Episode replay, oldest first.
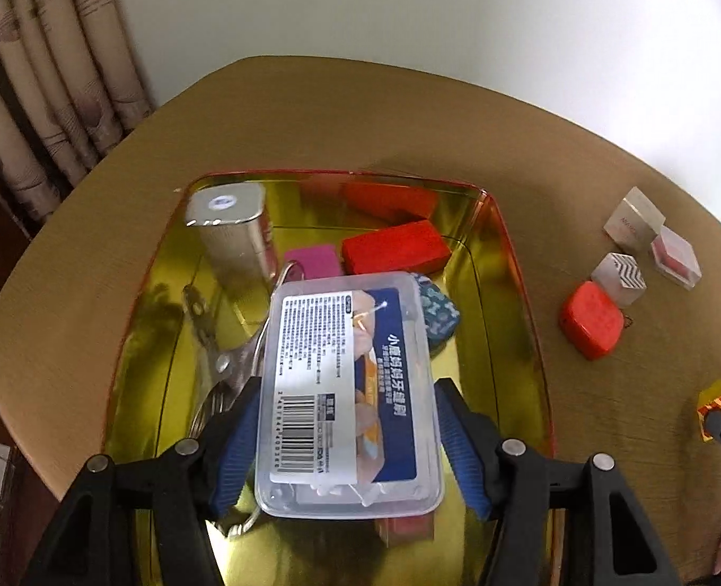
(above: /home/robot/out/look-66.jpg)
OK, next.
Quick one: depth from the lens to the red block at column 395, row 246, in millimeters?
195mm
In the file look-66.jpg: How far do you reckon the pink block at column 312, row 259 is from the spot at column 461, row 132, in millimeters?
235mm
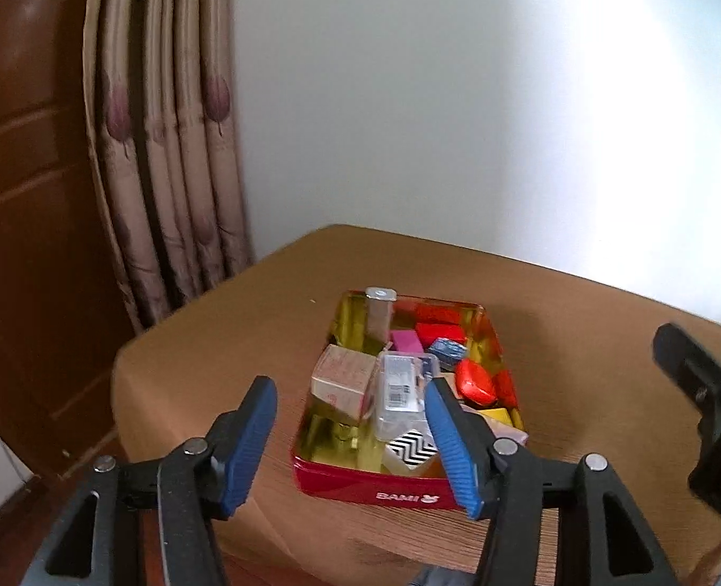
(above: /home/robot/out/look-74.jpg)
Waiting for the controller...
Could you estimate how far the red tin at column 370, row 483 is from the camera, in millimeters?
203mm
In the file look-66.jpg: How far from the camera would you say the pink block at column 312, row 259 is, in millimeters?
185mm
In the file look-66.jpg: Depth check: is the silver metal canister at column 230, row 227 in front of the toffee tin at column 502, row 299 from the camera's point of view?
yes
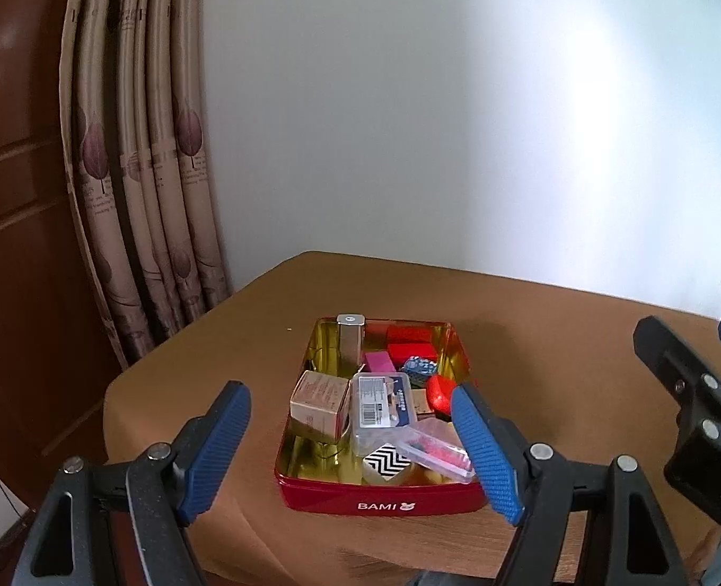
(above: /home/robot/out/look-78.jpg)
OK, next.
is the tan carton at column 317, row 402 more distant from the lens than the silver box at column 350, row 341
no
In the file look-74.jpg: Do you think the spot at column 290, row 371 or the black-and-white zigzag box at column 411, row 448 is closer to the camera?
the black-and-white zigzag box at column 411, row 448
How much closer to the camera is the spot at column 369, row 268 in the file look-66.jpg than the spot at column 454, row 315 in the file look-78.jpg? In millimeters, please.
365mm
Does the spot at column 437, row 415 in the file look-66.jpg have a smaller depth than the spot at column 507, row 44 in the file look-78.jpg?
yes
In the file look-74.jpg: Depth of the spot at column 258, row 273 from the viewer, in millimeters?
576mm
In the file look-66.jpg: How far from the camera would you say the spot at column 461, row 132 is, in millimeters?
306mm
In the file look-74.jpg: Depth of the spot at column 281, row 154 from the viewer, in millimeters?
804mm
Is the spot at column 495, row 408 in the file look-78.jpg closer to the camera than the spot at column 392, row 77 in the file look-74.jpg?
yes
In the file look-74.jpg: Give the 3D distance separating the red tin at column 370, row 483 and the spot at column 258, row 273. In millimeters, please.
452mm
